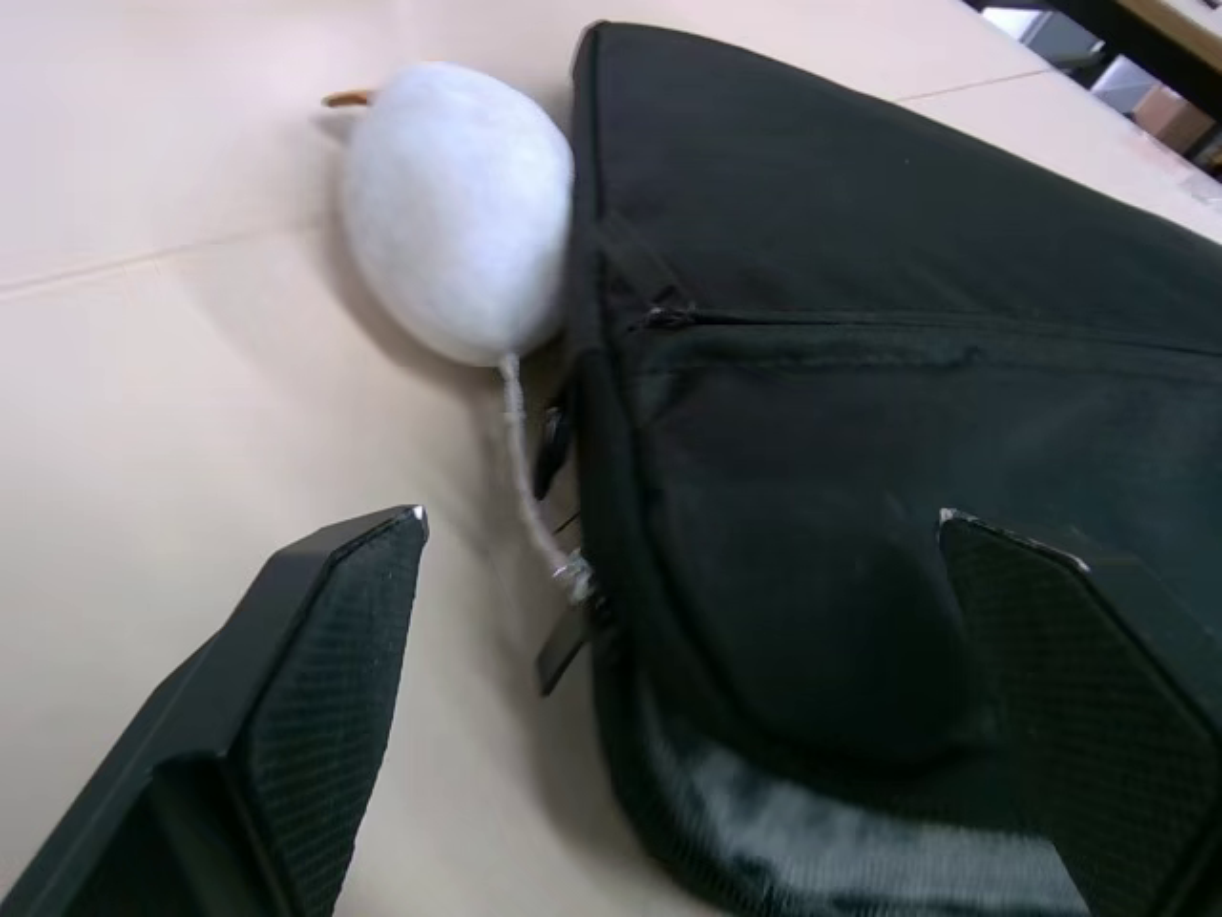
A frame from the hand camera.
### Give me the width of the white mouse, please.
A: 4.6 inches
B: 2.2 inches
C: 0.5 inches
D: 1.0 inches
B

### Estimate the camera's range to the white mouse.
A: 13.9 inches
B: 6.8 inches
B

